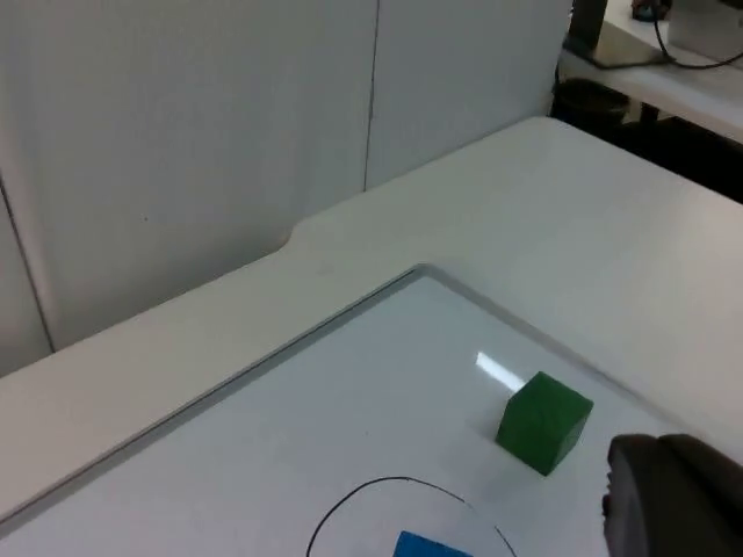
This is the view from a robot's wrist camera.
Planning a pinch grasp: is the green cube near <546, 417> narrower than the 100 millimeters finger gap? yes
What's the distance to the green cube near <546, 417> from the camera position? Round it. 54 centimeters, roughly.
